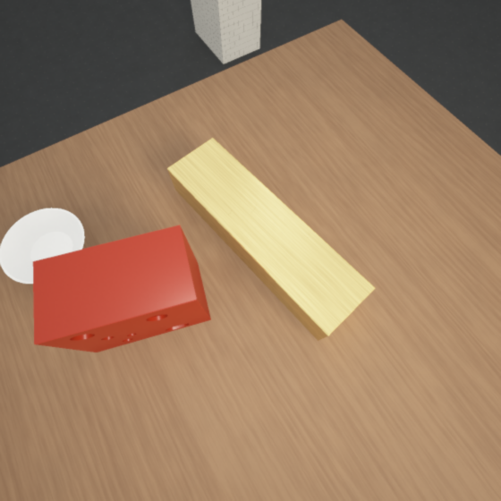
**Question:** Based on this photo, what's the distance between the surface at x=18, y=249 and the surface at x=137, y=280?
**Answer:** 189 mm

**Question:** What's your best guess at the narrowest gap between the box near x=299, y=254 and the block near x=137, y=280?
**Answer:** 37 mm

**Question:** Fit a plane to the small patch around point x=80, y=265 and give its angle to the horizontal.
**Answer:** 0°

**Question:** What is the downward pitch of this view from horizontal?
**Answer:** 68°

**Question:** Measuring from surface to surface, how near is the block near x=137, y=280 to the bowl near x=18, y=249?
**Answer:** 23 mm

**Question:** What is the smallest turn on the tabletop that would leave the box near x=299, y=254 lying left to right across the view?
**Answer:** 48°

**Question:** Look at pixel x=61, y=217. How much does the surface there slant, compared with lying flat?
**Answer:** 41°

